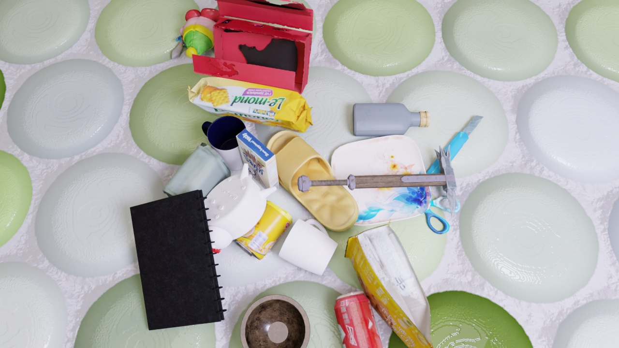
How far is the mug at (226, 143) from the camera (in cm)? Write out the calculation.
Opposite edges: (230, 116), (230, 171)
Actual size ≈ 11.5 cm
Size in the image = 171 - 116 = 55 px
Focal length ≈ 440 px
Depth = focal length · actual size / size in the image = 440 · 11.5 / 55 = 92.0 cm
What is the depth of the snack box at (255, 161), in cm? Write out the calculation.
Opposite edges: (239, 132), (277, 185)
Actual size ≈ 12.7 cm
Size in the image = √((277 - 239)² + (185 - 132)²) = 65 px
Depth = focal length · actual size / size in the image = 440 · 12.7 / 65 = 86.0 cm
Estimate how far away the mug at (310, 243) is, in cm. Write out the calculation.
Opposite edges: (285, 232), (332, 256)
Actual size ≈ 10.0 cm
Size in the image = √((332 - 285)² + (256 - 232)²) = 53 px
Depth = focal length · actual size / size in the image = 440 · 10.0 / 53 = 83.0 cm
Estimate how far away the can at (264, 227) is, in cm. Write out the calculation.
Opposite edges: (282, 209), (247, 252)
Actual size ≈ 10.8 cm
Size in the image = √((282 - 247)² + (252 - 209)²) = 55 px
Depth = focal length · actual size / size in the image = 440 · 10.8 / 55 = 86.4 cm
